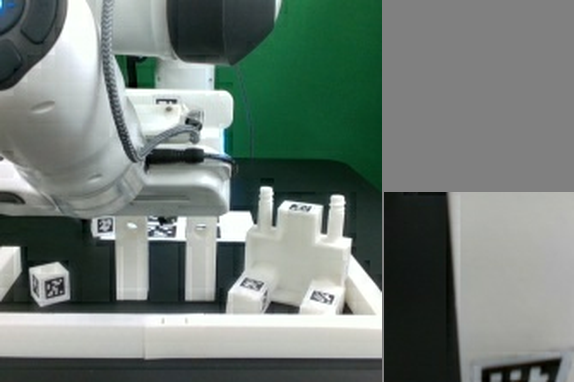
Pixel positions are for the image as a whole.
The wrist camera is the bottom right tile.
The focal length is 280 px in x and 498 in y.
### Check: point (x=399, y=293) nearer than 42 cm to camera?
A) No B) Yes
B

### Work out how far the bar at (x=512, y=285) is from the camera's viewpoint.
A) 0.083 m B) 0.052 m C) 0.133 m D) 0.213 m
B

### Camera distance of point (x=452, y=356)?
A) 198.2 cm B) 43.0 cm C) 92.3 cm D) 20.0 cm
D

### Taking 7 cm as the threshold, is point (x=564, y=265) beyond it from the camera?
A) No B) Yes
A

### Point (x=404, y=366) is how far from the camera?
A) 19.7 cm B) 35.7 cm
A

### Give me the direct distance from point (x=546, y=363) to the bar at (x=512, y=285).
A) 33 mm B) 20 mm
B

